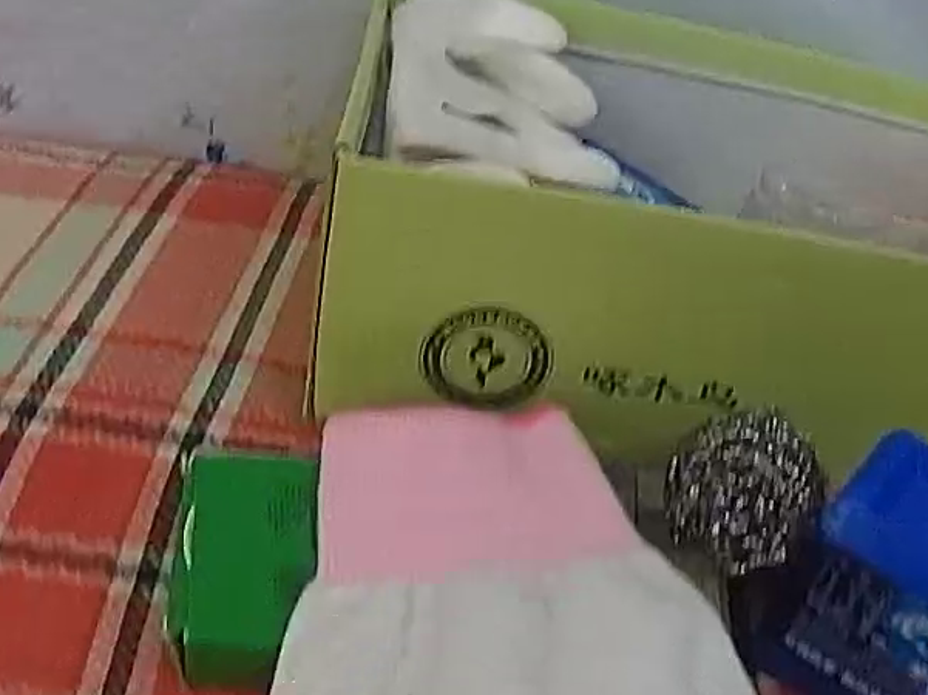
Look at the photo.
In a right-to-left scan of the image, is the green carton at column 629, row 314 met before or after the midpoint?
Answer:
before
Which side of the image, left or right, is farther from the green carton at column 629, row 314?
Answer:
left
